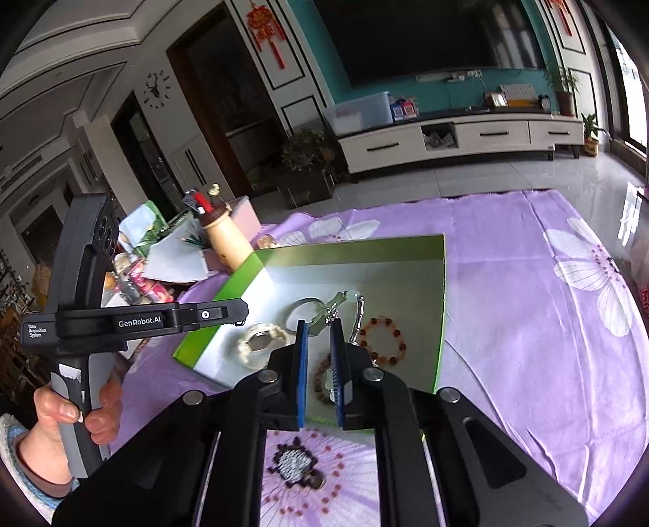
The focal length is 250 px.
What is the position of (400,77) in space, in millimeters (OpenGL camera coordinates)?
(589, 1384, -1402)

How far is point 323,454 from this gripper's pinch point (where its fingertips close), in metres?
0.14

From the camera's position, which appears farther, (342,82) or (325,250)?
(342,82)

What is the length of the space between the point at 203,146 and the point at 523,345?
2.92 metres

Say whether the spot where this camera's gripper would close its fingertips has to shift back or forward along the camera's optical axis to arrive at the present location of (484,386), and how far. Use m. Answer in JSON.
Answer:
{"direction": "forward", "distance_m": 0.041}

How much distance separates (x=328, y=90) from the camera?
1653 millimetres

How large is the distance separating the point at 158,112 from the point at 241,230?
114.44 inches

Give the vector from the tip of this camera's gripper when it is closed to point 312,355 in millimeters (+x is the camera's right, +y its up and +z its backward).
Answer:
(-10, -69, -144)

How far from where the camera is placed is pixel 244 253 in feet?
1.56

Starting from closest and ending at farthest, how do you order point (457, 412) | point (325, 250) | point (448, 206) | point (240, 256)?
point (457, 412) → point (325, 250) → point (448, 206) → point (240, 256)

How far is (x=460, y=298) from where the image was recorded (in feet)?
0.84

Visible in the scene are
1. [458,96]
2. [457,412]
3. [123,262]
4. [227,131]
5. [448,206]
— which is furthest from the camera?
[227,131]

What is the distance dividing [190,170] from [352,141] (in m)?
2.04

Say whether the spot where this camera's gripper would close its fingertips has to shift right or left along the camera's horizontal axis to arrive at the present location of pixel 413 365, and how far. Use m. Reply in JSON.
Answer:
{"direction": "right", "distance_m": 0.089}

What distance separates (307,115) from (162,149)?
78.54 inches

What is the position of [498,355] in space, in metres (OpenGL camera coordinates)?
(0.172, -0.089, -0.185)

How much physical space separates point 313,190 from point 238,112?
8.641 ft

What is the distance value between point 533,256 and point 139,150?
14.394 ft

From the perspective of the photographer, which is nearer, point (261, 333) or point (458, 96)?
point (261, 333)

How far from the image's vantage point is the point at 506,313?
0.21 m

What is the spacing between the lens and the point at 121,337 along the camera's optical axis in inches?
3.73

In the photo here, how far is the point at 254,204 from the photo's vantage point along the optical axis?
2494 mm

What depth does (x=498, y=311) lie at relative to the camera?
22.0cm

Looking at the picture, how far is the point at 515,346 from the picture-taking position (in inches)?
7.11

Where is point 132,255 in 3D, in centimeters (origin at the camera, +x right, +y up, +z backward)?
(-56.9, 2.6, -59.4)

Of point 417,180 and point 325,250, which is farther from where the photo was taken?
point 417,180

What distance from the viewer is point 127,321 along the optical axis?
3.90 inches
